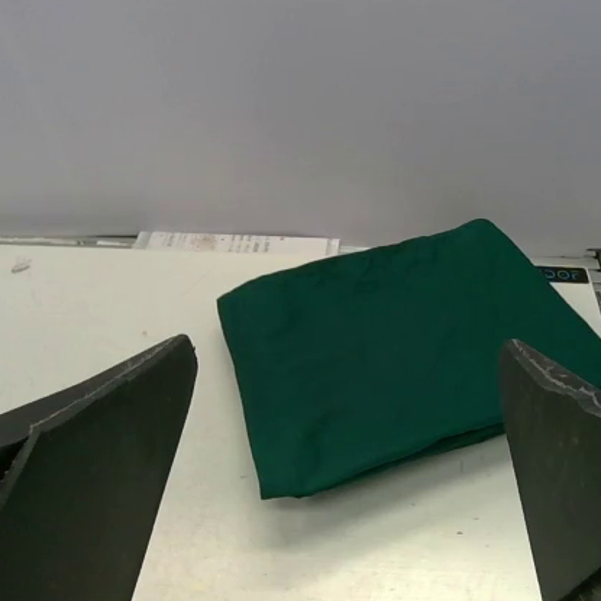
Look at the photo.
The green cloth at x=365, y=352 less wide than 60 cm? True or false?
true
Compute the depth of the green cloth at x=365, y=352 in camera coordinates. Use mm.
623
